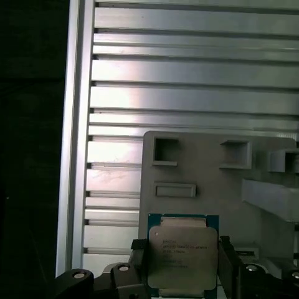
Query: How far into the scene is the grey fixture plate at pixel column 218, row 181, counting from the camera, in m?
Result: 0.340 meters.
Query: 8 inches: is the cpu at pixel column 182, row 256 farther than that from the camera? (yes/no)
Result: No.
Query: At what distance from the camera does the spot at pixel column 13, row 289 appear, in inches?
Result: 47.7 inches.
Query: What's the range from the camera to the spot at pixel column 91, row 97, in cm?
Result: 36.7 centimeters.
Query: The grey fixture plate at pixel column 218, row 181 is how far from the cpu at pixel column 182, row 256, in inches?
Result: 8.2 inches.
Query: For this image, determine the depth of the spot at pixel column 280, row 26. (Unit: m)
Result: 0.354 meters.
